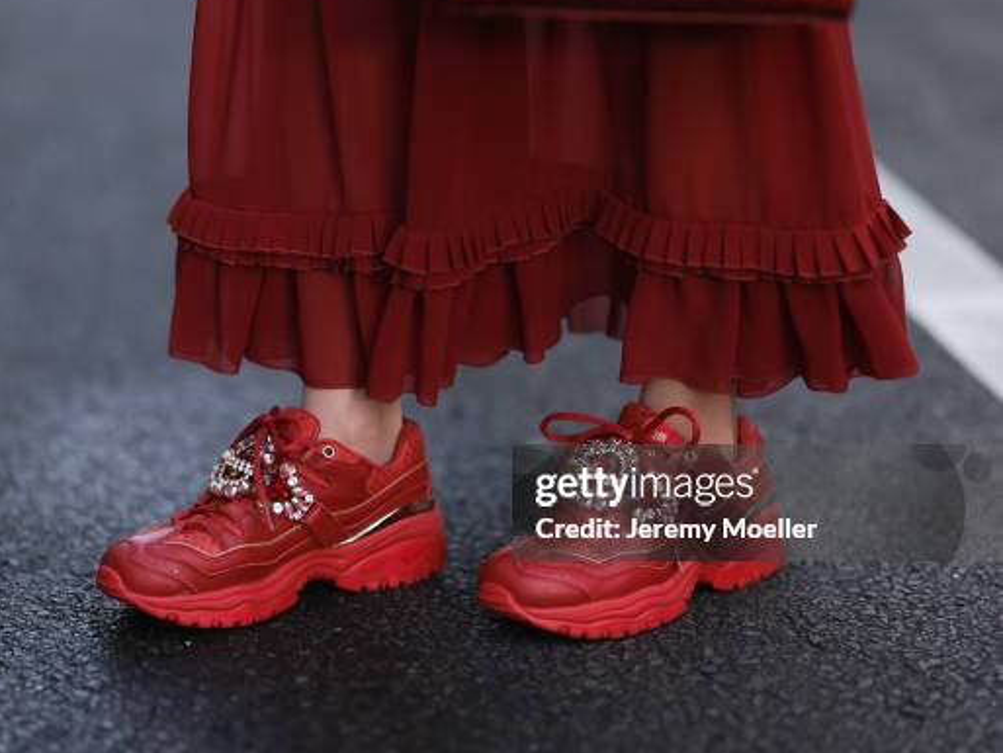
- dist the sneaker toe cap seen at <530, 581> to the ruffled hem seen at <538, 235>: 0.24 metres
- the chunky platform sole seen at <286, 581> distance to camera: 1.88 metres
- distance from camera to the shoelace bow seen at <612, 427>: 1.87 metres
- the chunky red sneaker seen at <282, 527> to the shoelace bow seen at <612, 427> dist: 0.24 metres
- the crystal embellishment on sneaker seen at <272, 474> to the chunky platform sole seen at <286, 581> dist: 0.08 metres
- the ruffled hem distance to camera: 1.86 metres
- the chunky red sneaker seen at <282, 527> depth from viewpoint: 1.88 metres
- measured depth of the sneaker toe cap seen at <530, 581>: 1.83 metres
